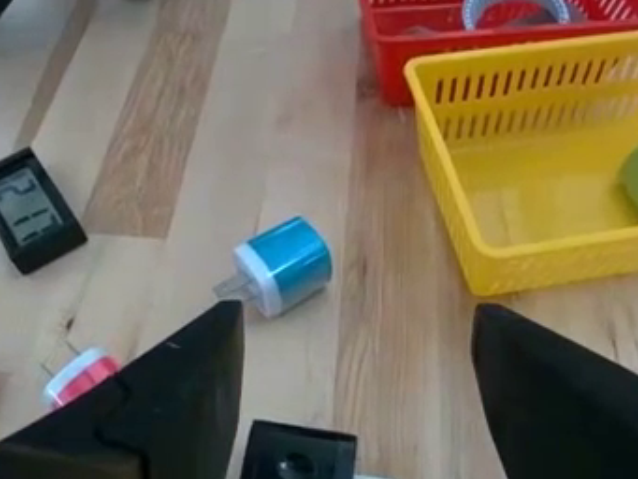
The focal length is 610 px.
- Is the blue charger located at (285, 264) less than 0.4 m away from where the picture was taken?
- yes
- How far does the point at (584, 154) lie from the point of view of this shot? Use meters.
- 0.327 m or so.
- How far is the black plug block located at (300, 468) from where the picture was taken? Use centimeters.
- Maybe 20.8 cm.
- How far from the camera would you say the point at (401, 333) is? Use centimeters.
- It's about 27.1 cm away.
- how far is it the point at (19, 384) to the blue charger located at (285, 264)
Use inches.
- Looks like 4.9 in.
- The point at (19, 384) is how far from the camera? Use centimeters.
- About 25.5 cm from the camera.
